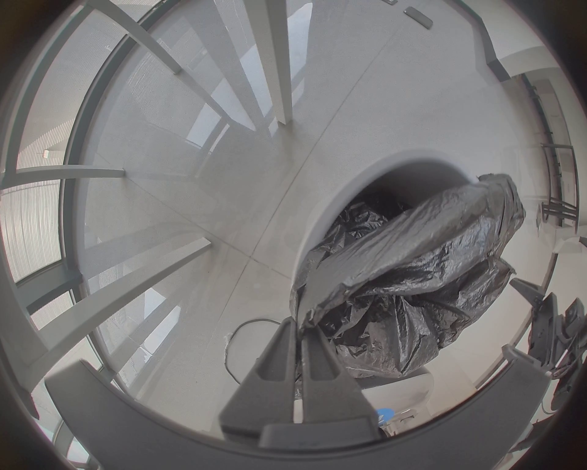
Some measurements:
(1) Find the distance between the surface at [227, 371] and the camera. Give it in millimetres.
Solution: 484 millimetres.
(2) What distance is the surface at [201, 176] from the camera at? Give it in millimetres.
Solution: 318 millimetres.
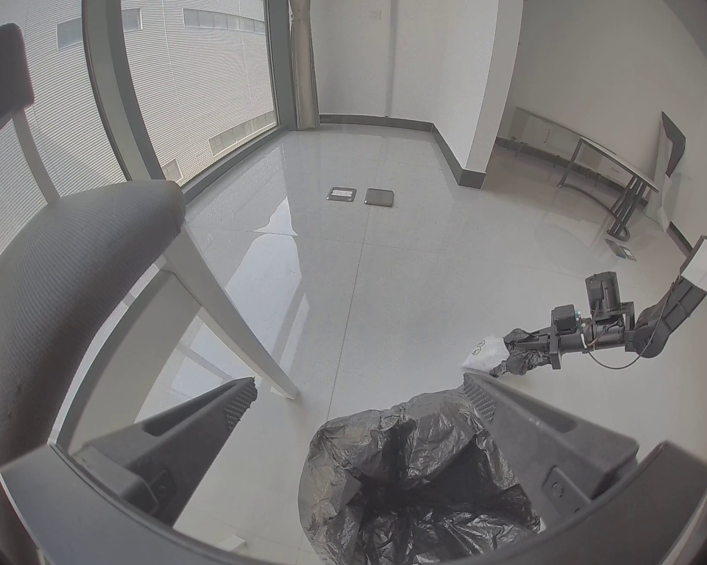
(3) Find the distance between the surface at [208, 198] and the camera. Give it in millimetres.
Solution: 943 millimetres.
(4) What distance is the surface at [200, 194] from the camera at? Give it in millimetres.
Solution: 979 millimetres.
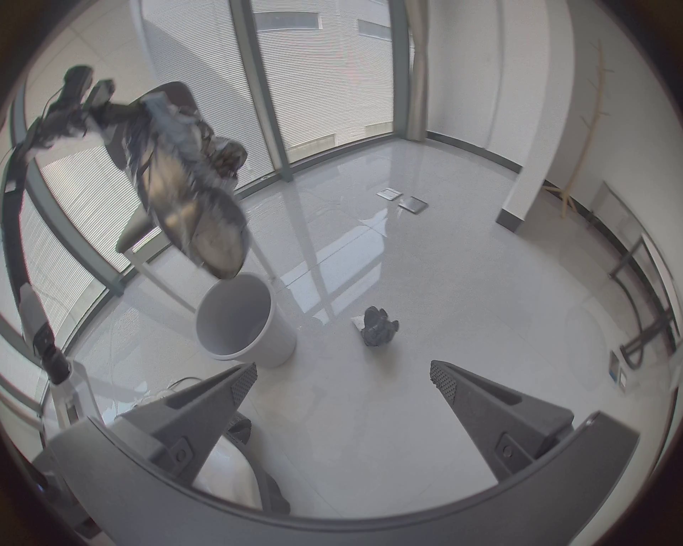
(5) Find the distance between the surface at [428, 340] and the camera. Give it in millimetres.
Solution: 517 millimetres.
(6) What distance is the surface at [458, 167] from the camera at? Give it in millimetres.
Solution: 1243 millimetres.
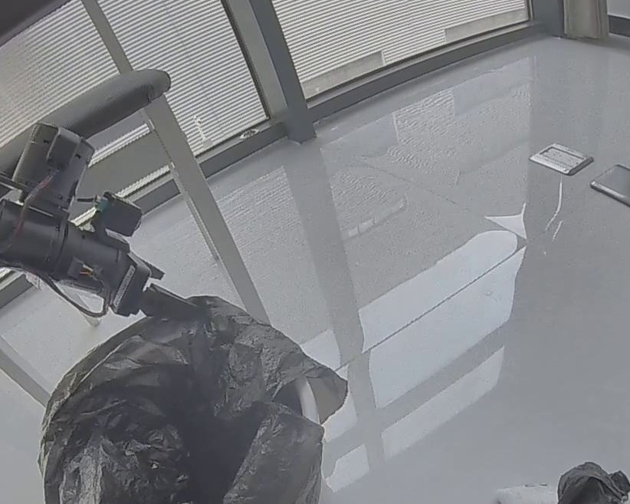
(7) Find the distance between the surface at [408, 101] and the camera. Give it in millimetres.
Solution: 1390 millimetres.
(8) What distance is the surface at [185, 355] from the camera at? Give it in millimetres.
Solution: 339 millimetres.
